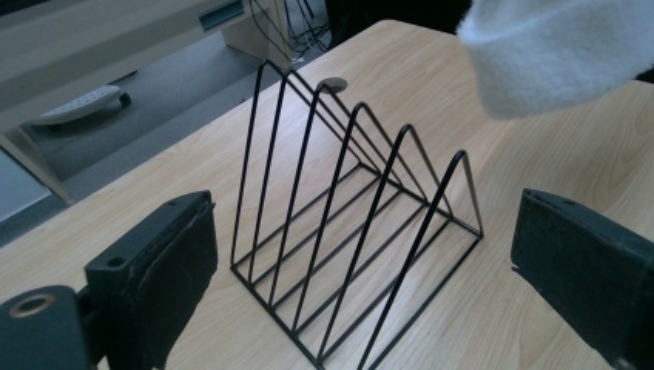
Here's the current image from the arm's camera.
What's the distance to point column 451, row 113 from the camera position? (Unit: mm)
457mm

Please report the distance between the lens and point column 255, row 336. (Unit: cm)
28.5cm

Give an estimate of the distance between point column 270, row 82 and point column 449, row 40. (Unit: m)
1.236m

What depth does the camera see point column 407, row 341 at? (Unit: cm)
27.0cm

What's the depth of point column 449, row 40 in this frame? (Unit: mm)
590mm

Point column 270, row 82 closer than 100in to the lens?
Yep

